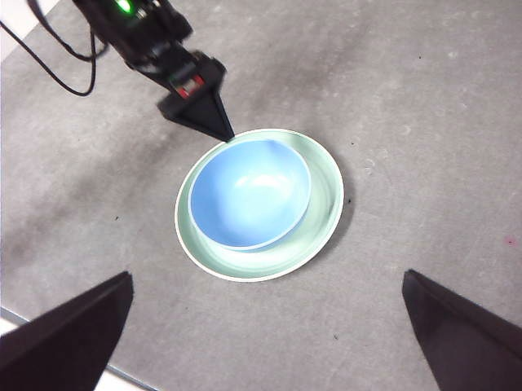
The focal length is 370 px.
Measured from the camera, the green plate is 40.8 centimeters away.
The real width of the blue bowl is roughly 13.3 centimeters.
